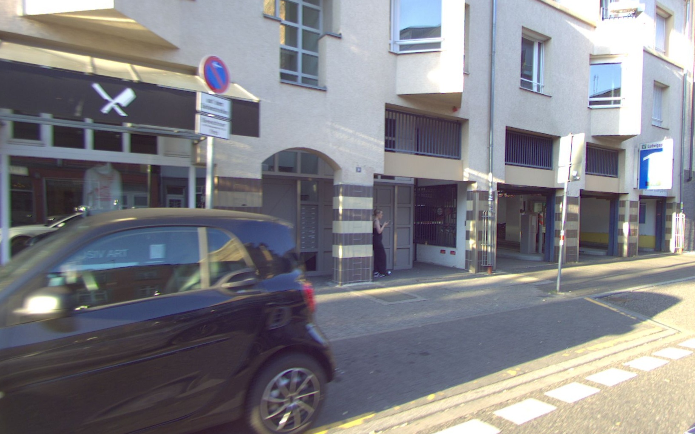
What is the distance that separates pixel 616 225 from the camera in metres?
15.3

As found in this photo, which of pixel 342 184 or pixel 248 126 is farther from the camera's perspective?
pixel 342 184

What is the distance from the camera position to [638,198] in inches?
594

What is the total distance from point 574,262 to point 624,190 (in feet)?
15.0

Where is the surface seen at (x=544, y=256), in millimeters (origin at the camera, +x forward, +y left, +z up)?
(14096, -6664, -1284)

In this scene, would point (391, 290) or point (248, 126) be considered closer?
point (248, 126)

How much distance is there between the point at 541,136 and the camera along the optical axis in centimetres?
1247

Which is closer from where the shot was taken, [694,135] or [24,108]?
[24,108]

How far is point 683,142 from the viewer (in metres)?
17.1

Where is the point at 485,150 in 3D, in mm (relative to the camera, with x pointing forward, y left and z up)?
(10818, -3558, 1649)

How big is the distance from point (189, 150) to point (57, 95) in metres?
2.43

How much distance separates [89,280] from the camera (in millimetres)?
2496

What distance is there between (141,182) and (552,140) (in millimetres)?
11653

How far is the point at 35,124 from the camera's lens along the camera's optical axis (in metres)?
5.91

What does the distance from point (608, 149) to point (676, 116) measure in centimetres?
493

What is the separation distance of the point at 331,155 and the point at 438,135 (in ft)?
16.2

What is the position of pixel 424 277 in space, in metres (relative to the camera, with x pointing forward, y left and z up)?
(9.65, -1.78, -1.36)

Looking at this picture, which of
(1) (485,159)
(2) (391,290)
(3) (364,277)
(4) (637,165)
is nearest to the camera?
(2) (391,290)

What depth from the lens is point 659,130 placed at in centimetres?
1588

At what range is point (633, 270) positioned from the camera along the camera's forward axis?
11.5 metres

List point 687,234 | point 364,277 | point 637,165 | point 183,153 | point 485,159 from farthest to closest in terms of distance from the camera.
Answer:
point 687,234 → point 637,165 → point 485,159 → point 364,277 → point 183,153

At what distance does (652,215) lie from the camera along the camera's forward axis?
18.0 meters

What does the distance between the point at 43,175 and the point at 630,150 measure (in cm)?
1843
